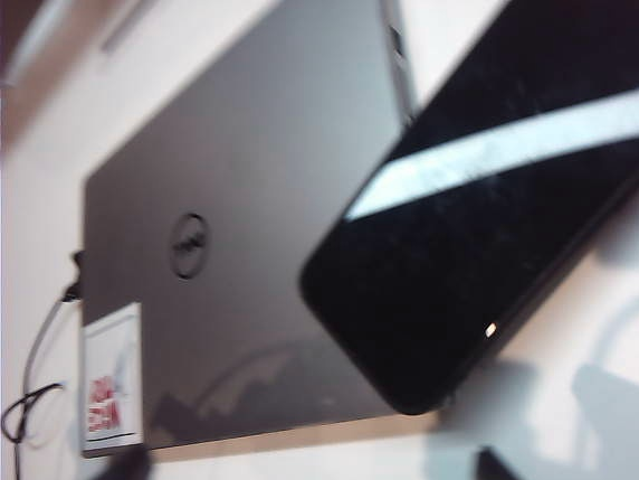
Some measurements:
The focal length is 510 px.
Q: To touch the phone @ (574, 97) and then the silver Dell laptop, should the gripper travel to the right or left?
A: left
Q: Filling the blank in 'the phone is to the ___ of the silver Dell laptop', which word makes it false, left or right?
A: left
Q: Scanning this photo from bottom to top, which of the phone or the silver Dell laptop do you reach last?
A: the phone
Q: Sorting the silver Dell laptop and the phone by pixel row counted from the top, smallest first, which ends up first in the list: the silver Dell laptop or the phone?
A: the phone
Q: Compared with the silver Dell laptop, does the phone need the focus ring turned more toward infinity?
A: no
